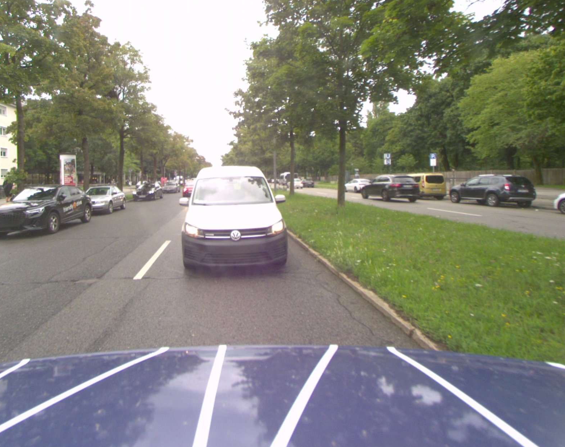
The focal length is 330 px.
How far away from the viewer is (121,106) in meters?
19.7

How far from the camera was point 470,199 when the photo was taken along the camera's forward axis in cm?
2077

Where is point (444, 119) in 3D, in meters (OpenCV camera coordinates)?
(25.61, -17.22, 57.59)

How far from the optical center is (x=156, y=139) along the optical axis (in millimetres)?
30396

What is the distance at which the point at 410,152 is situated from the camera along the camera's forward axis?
228 ft

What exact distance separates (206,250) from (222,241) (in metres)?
0.31

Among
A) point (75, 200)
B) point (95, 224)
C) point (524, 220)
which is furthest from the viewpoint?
point (524, 220)

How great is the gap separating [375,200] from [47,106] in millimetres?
21666

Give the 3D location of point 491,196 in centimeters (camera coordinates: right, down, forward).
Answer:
(1049, -157, 1926)

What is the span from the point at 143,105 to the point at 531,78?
24.7 meters

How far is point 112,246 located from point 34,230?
291cm

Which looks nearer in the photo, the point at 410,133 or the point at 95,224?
the point at 95,224

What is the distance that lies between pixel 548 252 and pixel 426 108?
58528 mm

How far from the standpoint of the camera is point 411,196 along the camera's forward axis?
1932cm

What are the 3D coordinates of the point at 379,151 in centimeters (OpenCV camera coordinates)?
(2115, -1683, 7923)

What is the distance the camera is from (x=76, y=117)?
16.9 metres

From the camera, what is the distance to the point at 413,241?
311 inches

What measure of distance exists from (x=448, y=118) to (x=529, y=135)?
874 inches

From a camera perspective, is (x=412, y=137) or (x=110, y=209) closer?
(x=110, y=209)

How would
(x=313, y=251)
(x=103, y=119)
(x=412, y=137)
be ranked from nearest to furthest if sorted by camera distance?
(x=313, y=251) → (x=103, y=119) → (x=412, y=137)

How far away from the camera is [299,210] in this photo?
12724 millimetres

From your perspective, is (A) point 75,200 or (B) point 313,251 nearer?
(B) point 313,251

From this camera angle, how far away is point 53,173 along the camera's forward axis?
58.4m
